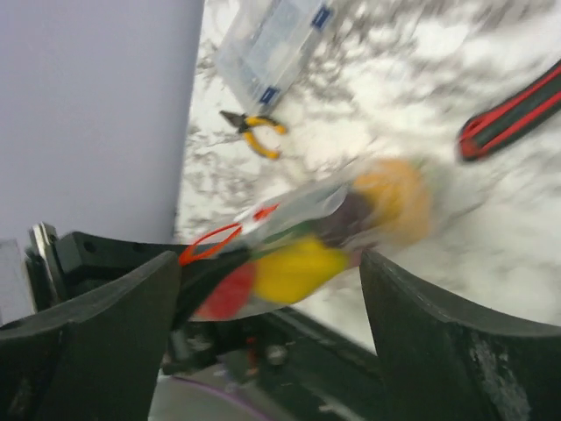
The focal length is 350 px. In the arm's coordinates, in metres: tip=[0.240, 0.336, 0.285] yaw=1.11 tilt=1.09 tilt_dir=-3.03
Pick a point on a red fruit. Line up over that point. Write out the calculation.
Red fruit: at (232, 293)
Where the gripper would land: (478, 223)
Error right in the picture ≈ -0.130 m
Error up in the picture ≈ -0.053 m
Picture right, in the arm's axes = (cos(yaw), sin(yaw)) = (cos(1.11), sin(1.11)) = (0.445, 0.896)
Picture up, in the arm's axes = (-sin(yaw), cos(yaw)) = (-0.896, 0.445)
Move = error right × picture right + error up × picture up = -0.130 × (0.445, 0.896) + (-0.053) × (-0.896, 0.445) = (-0.010, -0.140) m
Goal = tip + move = (0.240, 0.336) + (-0.010, -0.140) = (0.230, 0.196) m
Distance to move = √((-0.010)² + (-0.140)²) = 0.140 m
Already lined up (within 0.02 m)? 0.140 ≥ 0.02, so no
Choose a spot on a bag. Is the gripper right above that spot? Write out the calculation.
Bag: at (307, 234)
Where the gripper would land: (478, 223)
Error right in the picture ≈ -0.071 m
Error up in the picture ≈ -0.002 m
Picture right, in the arm's axes = (cos(yaw), sin(yaw)) = (cos(1.11), sin(1.11)) = (0.445, 0.896)
Picture up, in the arm's axes = (-sin(yaw), cos(yaw)) = (-0.896, 0.445)
Move = error right × picture right + error up × picture up = -0.071 × (0.445, 0.896) + (-0.002) × (-0.896, 0.445) = (-0.030, -0.065) m
Goal = tip + move = (0.240, 0.336) + (-0.030, -0.065) = (0.210, 0.271) m
Distance to move = √((-0.030)² + (-0.065)²) = 0.072 m
Lined up (within 0.02 m)? 0.072 ≥ 0.02, so no
